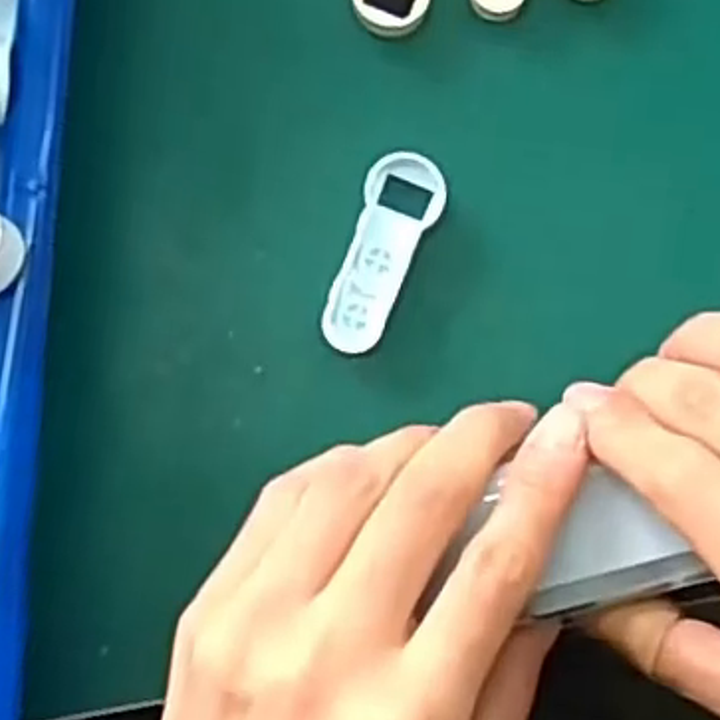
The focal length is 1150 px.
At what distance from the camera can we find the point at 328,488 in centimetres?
24.6

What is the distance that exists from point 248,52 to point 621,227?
102 millimetres

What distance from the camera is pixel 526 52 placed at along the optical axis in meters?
0.29

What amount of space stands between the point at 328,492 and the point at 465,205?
0.294ft

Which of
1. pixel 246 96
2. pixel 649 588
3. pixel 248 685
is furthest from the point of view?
pixel 246 96

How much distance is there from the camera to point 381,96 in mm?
294

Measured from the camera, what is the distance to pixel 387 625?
0.22 metres

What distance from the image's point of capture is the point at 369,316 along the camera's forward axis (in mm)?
288

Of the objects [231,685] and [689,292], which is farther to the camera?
[689,292]

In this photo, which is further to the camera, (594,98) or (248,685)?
(594,98)

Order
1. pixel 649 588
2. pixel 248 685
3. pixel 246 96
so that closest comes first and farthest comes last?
pixel 248 685 < pixel 649 588 < pixel 246 96

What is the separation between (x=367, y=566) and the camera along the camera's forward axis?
22.9cm

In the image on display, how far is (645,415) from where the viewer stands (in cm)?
24.0

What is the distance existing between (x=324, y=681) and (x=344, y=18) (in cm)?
16.5

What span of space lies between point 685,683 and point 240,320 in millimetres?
138

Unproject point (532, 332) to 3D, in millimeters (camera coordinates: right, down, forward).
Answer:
(45, -7, 294)

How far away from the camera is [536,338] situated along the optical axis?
0.29 m

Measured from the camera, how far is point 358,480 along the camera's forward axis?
9.71 inches

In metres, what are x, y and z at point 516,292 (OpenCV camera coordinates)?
(0.041, -0.017, 0.294)

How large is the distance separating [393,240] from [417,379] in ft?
0.12

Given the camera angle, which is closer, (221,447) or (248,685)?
(248,685)

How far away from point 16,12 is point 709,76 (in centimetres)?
16.6

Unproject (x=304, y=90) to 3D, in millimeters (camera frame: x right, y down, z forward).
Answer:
(-13, -67, 293)
